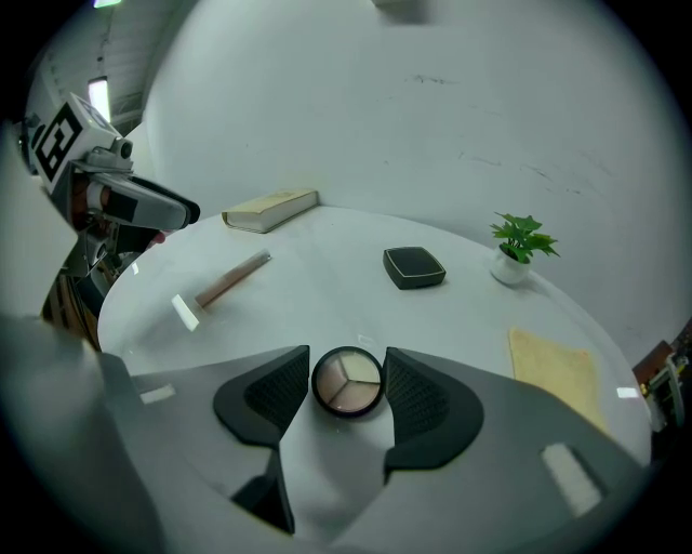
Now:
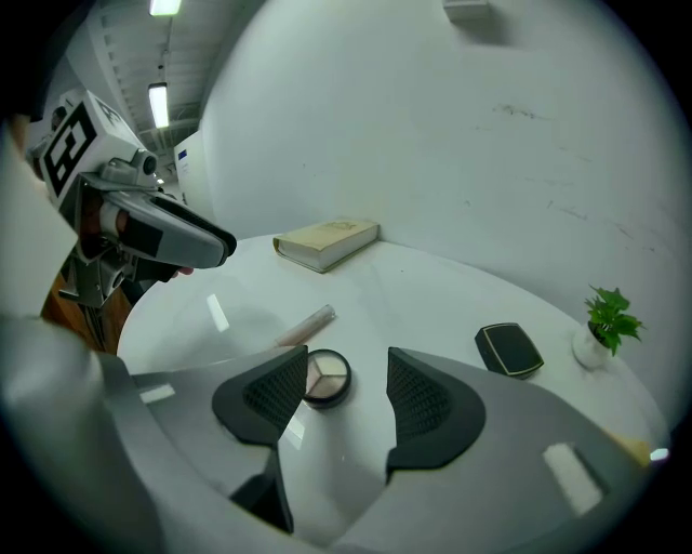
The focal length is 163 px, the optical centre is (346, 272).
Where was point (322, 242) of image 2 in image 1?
[262, 207]
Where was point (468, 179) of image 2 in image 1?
[386, 142]
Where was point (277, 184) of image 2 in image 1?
[224, 166]
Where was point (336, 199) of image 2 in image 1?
[278, 173]
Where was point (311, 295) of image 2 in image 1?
[254, 250]
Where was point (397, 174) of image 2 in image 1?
[327, 145]
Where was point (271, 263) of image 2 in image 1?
[222, 235]
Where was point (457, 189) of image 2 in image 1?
[378, 152]
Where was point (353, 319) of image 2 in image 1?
[285, 259]
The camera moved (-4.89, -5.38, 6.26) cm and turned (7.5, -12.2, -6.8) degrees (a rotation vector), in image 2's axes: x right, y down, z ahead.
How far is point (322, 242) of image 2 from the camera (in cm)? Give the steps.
Match in image 1: (262, 207)
Lens distortion: too large to triangulate
Estimated depth ≈ 29.3 cm
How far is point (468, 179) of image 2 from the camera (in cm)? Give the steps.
Match in image 1: (386, 142)
Lens distortion: too large to triangulate
Estimated depth ≈ 24.4 cm
